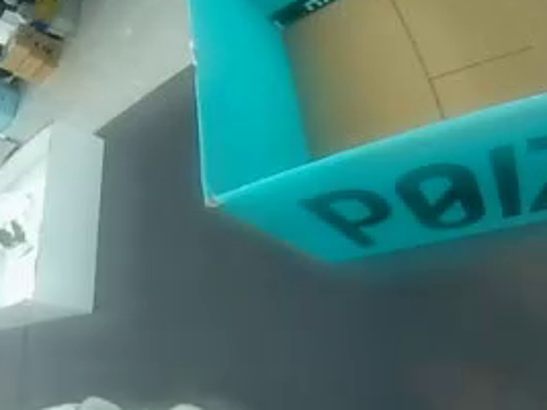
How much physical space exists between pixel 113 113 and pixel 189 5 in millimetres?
2034

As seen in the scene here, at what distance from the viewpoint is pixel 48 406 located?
559mm

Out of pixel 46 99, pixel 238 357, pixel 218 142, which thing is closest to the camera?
pixel 218 142

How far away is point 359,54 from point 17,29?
128.89 inches

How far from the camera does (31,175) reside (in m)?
0.715

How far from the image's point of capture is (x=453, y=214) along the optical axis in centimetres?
27.9

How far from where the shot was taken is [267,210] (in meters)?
0.273

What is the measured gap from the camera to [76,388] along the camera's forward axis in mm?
532

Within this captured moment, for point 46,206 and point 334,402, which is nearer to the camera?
point 334,402

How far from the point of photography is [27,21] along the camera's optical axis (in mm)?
2784

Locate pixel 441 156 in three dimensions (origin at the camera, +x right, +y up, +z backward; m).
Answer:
(0.090, 0.028, -0.215)

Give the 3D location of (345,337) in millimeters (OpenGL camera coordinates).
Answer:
(64, -106, -352)

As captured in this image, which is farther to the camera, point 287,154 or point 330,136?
point 330,136

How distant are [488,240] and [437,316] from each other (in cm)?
7.1

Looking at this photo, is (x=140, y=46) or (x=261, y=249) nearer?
(x=261, y=249)

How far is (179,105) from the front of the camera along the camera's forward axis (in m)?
0.578

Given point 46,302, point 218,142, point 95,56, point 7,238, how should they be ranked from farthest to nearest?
1. point 95,56
2. point 7,238
3. point 46,302
4. point 218,142

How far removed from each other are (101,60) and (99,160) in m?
2.177

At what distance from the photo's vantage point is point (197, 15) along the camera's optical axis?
338mm

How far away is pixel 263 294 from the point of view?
41.1 centimetres

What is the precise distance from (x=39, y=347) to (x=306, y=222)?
0.572 meters

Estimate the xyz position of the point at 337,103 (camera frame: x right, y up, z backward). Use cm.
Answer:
(6.7, 9.9, -41.7)

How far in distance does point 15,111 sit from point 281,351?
12.237 ft
